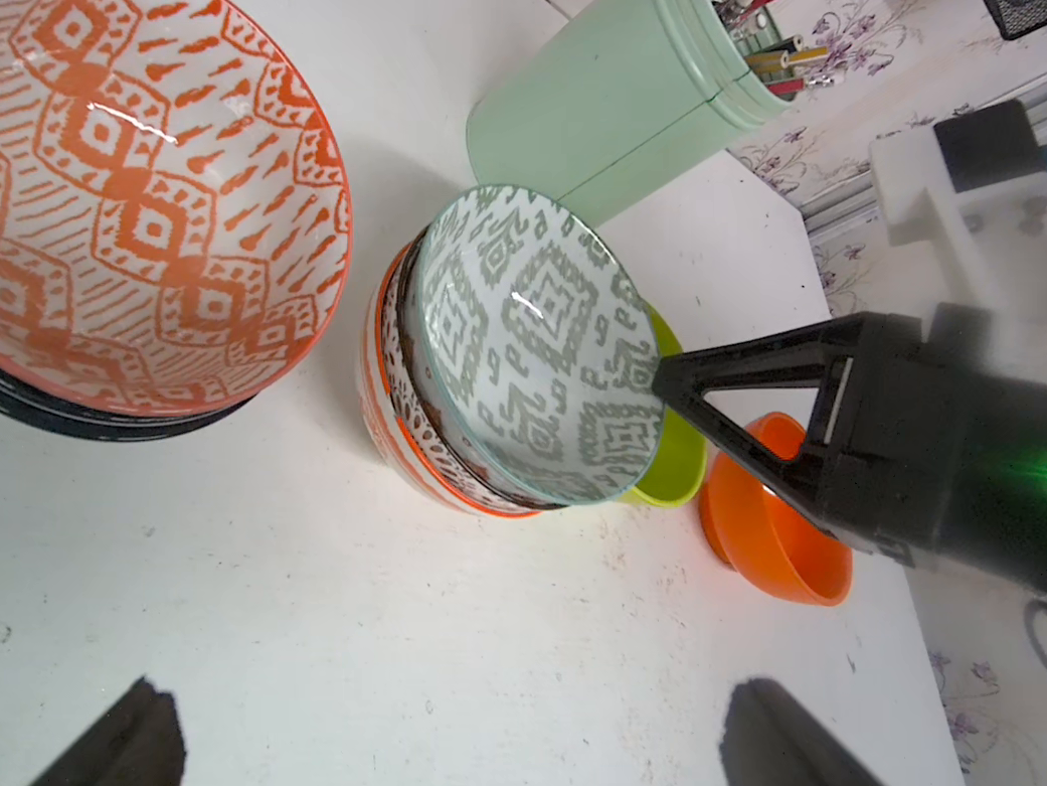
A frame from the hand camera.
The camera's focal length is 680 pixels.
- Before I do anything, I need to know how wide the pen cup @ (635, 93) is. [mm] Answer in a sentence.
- The true width of the pen cup @ (635, 93) is 95 millimeters.
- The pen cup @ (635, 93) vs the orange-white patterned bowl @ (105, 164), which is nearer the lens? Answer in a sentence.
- The nearer to the camera, of the pen cup @ (635, 93) and the orange-white patterned bowl @ (105, 164), is the orange-white patterned bowl.
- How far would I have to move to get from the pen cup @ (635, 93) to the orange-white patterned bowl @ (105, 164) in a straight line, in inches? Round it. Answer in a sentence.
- A straight line from the pen cup @ (635, 93) to the orange-white patterned bowl @ (105, 164) would be 10 inches long.
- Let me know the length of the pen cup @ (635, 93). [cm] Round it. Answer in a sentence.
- The physical length of the pen cup @ (635, 93) comes to roughly 15 centimeters.
